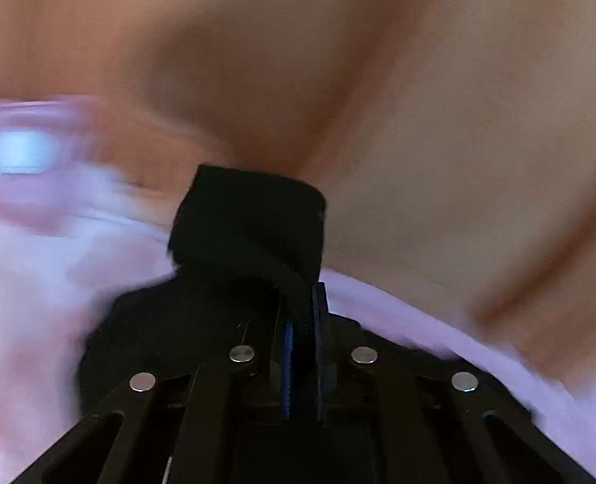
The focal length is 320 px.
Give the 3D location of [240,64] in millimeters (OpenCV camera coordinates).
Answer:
(-48, -143, 231)

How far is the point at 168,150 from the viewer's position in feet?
0.909

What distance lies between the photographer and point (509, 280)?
1.118 feet

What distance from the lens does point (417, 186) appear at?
11.32 inches

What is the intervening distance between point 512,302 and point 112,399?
0.449 metres

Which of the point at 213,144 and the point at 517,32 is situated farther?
the point at 213,144

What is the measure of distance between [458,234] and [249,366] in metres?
0.303

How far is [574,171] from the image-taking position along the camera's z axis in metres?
0.238

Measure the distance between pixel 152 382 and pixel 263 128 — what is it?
0.798 feet

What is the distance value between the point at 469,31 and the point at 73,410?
41.3 cm

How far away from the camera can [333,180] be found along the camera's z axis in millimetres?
295

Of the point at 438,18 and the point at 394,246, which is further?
the point at 394,246

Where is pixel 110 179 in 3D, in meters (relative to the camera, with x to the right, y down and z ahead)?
(-0.190, -0.058, 0.283)

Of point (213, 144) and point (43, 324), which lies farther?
point (213, 144)

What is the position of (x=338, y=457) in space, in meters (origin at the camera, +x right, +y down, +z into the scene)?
(0.021, 0.117, 0.145)

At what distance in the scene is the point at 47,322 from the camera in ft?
0.662

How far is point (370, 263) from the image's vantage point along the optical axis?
35.5 centimetres

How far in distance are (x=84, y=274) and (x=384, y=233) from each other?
0.973 ft

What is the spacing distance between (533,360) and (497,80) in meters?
0.424

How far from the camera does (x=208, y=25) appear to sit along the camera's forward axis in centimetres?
20.9

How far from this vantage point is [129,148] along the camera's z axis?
0.274 metres
